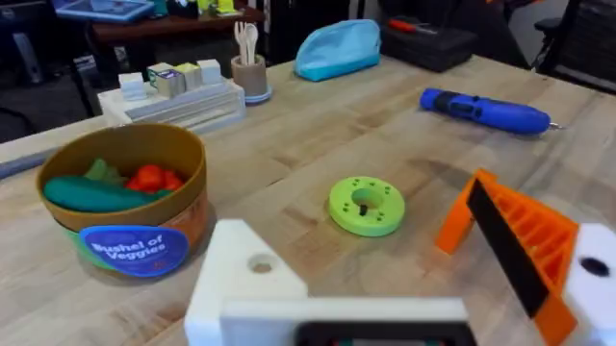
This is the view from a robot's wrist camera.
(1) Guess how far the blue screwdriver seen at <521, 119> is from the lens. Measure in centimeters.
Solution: 56.1 centimeters
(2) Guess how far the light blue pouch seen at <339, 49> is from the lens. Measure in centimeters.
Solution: 73.0 centimeters
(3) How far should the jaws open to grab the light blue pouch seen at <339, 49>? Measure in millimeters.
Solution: 98 millimeters
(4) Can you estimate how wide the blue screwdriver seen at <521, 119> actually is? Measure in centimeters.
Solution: 4.4 centimeters
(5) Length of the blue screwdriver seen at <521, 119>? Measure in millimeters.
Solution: 252 millimeters
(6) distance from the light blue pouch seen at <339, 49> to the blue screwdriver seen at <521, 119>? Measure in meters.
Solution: 0.367 meters
